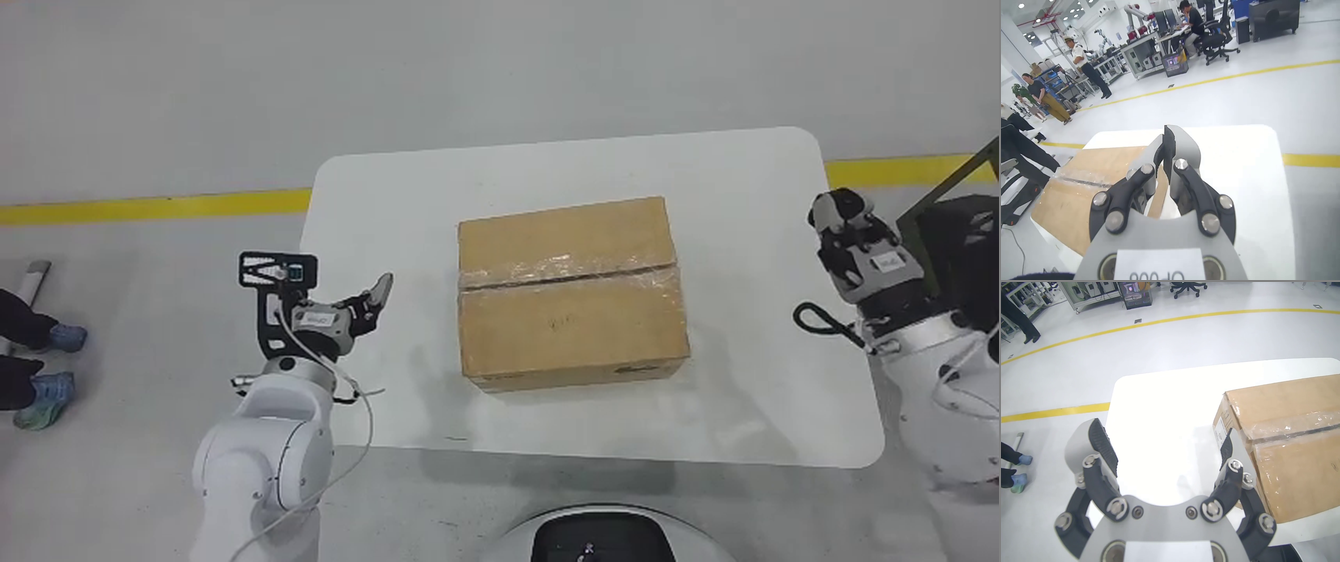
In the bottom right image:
distance from camera to the box at (1292,441): 20.5cm
distance between the point at (1209,370) and the box at (1292,441): 39.0cm
line length the point at (1259,296) to the point at (1213,297): 79.3cm
